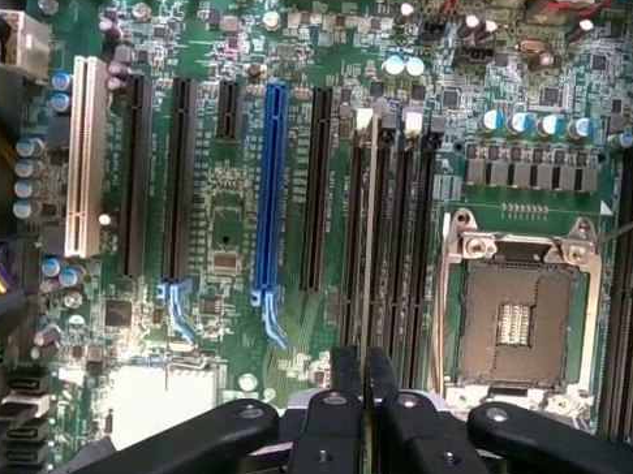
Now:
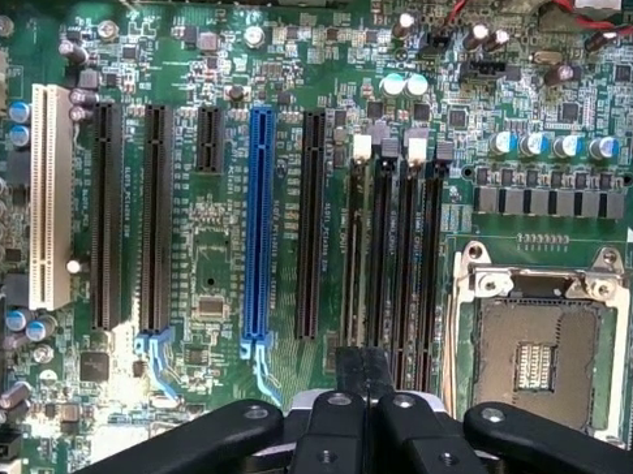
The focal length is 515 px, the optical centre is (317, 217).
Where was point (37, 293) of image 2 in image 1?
[71, 242]
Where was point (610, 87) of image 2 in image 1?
[587, 75]
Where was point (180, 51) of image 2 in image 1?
[205, 32]
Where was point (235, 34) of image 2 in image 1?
[254, 18]
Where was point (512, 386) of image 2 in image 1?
[494, 341]
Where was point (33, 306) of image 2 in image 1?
[67, 253]
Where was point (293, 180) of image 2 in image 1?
[302, 149]
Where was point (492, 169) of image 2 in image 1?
[481, 145]
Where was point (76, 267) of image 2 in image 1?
[106, 220]
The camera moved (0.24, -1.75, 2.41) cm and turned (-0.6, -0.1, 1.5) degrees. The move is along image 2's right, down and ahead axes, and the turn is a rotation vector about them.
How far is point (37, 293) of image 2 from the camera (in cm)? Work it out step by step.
Match in image 1: (71, 242)
Lens distortion: small
Without the rotation = (71, 242) rotated by (0.6, 0.1, -1.5) degrees = (73, 243)
Parallax in y = 243 - 293 = -50 px
Pixels from centre = 243 - 217 = 26 px
Depth = (focal length * move down - pixels from centre * move ahead) / parallax = (515 * (-1.75) - 26 * 2.41) / (-50) = (-901.25 - 62.66) / (-50) = -963.91 / (-50) = 19.3 cm
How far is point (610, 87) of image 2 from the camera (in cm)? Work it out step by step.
Match in image 1: (587, 75)
Lens distortion: small
Without the rotation = (587, 75) rotated by (0.6, 0.1, -1.5) degrees = (585, 62)
Parallax in x = 585 - 610 = -25 px
Pixels from centre = 585 - 317 = 268 px
Depth = (focal length * move right - pixels from centre * move ahead) / parallax = (515 * 0.24 - 268 * 2.41) / (-25) = (123.6 - 645.88) / (-25) = -522.28 / (-25) = 20.9 cm
